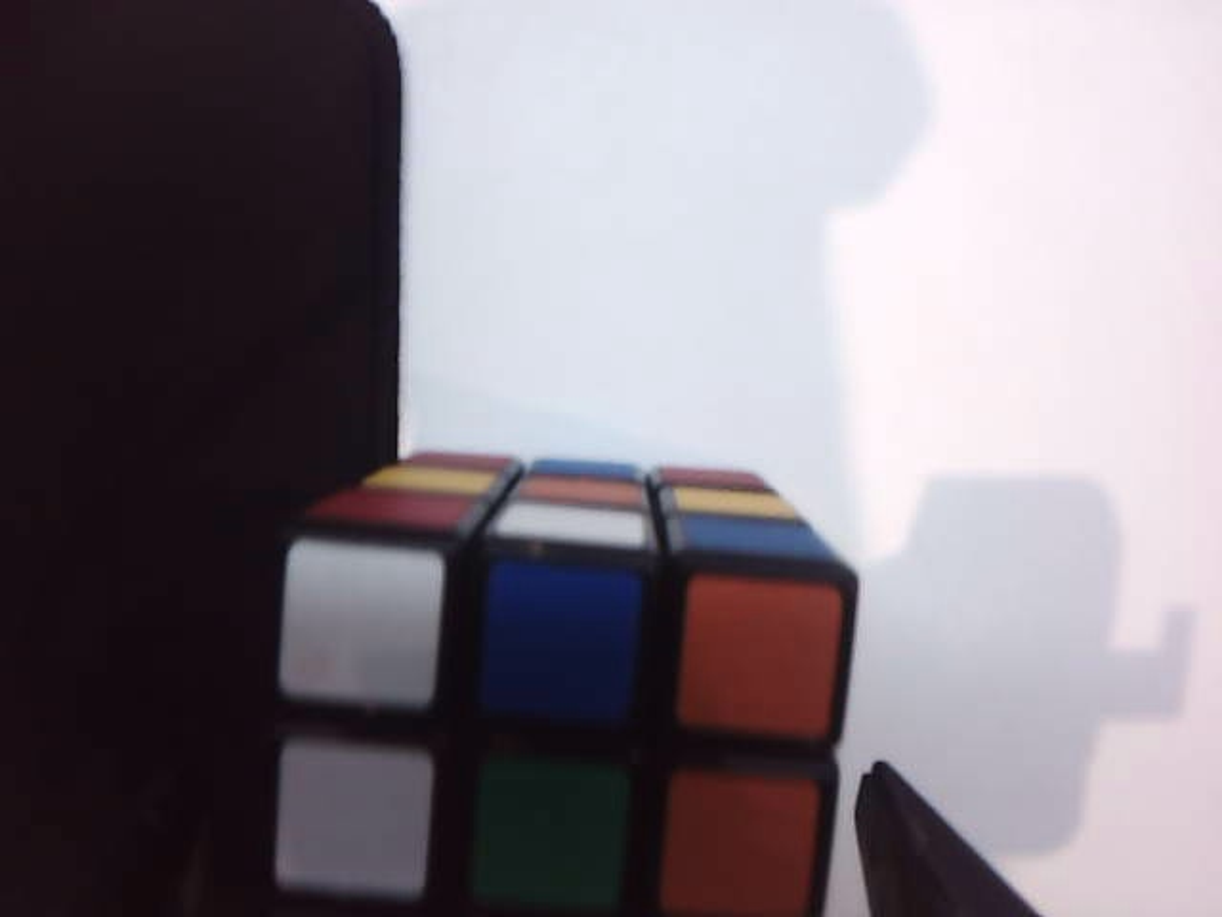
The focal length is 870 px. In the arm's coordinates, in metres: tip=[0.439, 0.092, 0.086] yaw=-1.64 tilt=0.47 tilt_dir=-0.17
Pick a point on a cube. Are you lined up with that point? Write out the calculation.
Cube: pixel (562, 688)
Going straight down, the gripper lands at: (540, 793)
Gap right in the image: about 0.003 m
Gap up in the image: about 0.014 m
Image right, in the arm's axes = (cos(yaw), sin(yaw)) = (cos(-1.64), sin(-1.64)) = (-0.069, -0.998)
Image up, in the arm's axes = (-sin(yaw), cos(yaw)) = (0.998, -0.069)
Move = gap right * image right + gap up * image up = 0.003 * (-0.069, -0.998) + 0.014 * (0.998, -0.069) = (0.014, -0.004) m
Target = tip + move = (0.439, 0.092) + (0.014, -0.004) = (0.453, 0.088) m
Distance to move = sqrt(0.014^2 + (-0.004)^2) = 0.015 m
Lined up (within 0.02 m)? 0.015 < 0.02, so yes
